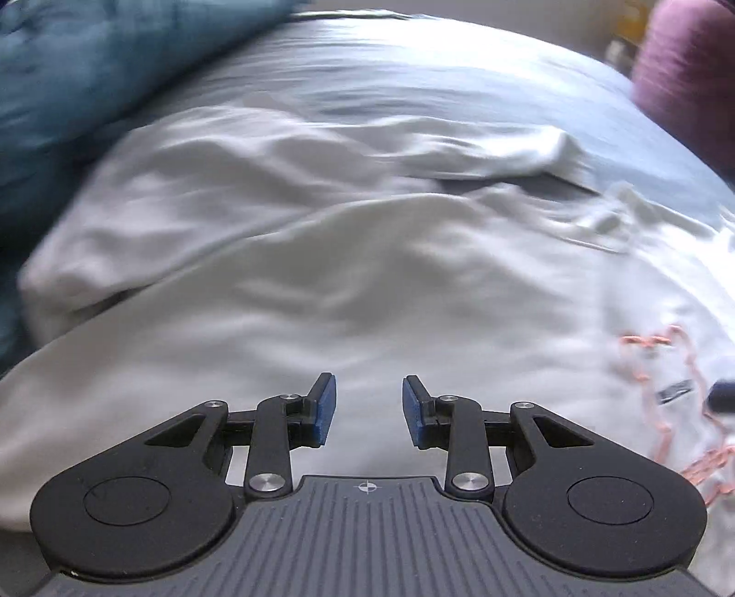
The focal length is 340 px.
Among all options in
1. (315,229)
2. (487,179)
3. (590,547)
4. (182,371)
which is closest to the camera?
(590,547)

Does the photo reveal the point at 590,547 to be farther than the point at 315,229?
No

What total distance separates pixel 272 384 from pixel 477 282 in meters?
0.164

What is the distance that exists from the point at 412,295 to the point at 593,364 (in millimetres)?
154

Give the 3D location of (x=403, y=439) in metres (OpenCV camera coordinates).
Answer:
(0.019, 0.078, 0.186)

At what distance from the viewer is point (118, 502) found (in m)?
0.044

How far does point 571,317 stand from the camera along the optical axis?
247 millimetres

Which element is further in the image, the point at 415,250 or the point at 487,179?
the point at 487,179

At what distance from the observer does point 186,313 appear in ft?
0.642

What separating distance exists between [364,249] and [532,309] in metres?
0.137

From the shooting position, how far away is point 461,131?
15.19 inches

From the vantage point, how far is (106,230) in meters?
0.228

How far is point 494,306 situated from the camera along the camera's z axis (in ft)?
0.804

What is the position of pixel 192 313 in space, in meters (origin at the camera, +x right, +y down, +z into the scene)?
(-0.112, 0.006, 0.196)

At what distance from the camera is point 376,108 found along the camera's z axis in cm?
41.4

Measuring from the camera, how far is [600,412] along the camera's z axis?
0.201m

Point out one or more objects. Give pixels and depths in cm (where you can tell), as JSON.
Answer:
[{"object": "grey bed sheet", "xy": [414, 69]}, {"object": "white garment", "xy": [322, 276], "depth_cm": 22.5}, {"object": "teal duvet", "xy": [69, 69]}]

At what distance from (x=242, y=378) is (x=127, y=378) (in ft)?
0.241
